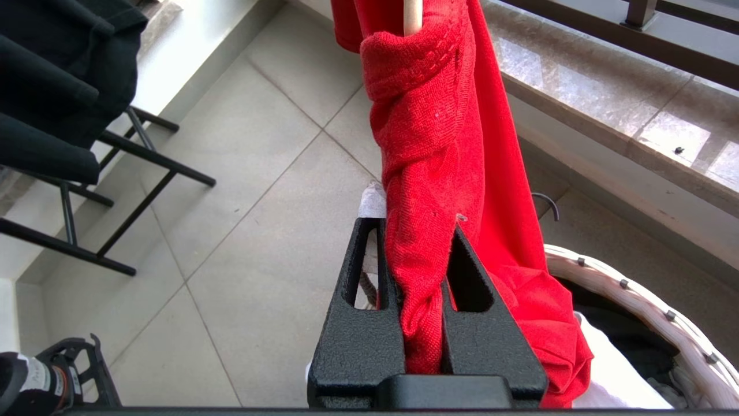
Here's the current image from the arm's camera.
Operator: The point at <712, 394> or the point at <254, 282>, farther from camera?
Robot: the point at <254, 282>
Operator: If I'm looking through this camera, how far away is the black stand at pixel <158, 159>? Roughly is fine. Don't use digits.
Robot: forty-two inches
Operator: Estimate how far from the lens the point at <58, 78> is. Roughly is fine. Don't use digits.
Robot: nineteen inches
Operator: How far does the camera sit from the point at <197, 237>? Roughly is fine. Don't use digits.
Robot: forty-six inches
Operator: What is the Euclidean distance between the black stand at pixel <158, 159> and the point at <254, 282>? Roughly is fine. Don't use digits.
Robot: eighteen inches
